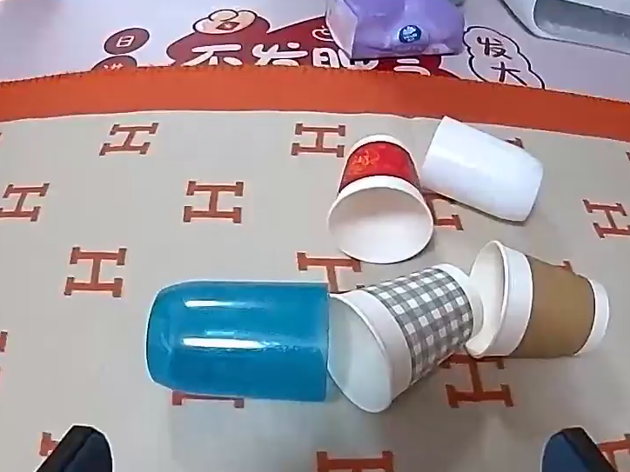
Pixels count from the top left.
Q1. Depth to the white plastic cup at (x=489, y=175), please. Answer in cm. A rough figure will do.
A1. Looks like 39 cm.

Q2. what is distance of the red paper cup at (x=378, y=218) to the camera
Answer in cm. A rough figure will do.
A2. Estimated at 37 cm.

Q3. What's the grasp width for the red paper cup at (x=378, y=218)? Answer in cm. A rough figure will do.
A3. 6 cm or so.

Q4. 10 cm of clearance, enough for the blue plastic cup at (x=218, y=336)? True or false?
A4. true

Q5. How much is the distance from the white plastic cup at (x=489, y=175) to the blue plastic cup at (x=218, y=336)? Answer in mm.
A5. Roughly 239 mm in a straight line.

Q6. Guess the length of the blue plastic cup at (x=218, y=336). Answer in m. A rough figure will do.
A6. 0.10 m or so.

